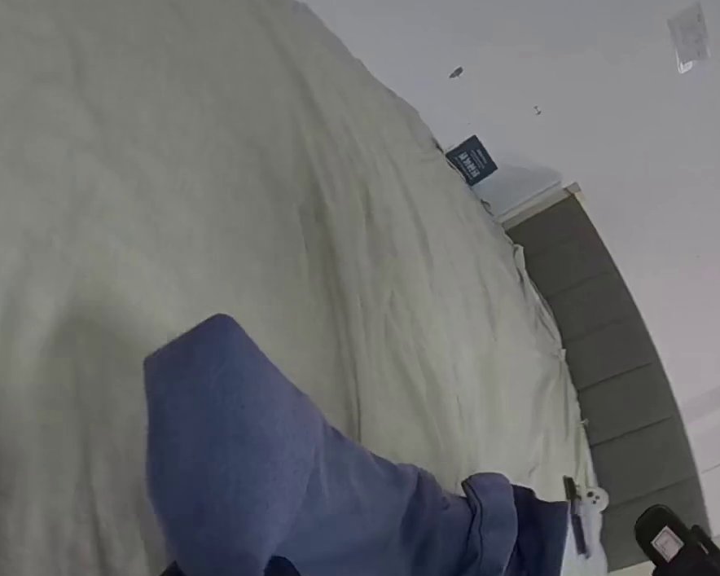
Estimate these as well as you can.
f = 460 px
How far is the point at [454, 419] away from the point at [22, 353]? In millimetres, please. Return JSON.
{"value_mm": 366}
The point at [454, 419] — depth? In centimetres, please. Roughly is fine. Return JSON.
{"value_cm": 41}
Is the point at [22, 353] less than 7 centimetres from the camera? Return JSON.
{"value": false}
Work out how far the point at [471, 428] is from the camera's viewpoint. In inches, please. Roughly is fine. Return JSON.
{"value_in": 18}
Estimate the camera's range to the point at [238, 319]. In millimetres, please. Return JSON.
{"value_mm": 217}
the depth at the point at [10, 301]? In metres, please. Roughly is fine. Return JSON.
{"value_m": 0.12}
